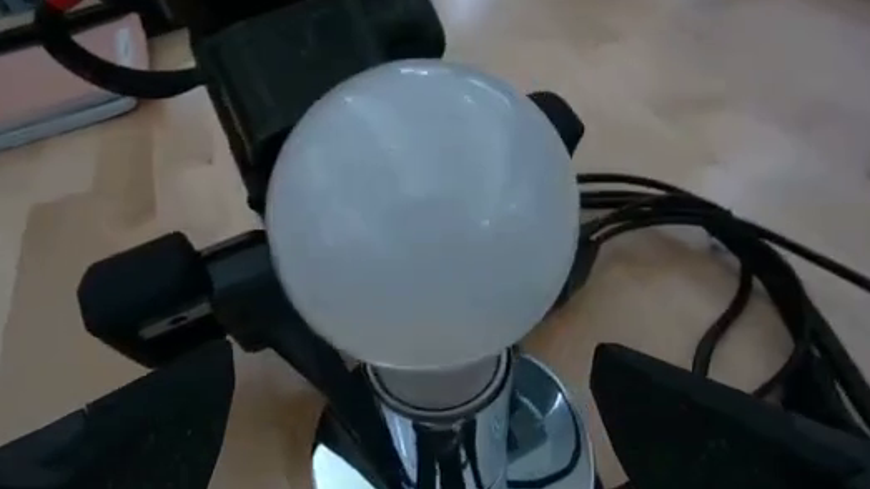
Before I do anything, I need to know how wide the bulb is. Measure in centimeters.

approx. 5.7 cm

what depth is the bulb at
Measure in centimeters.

approx. 9.0 cm

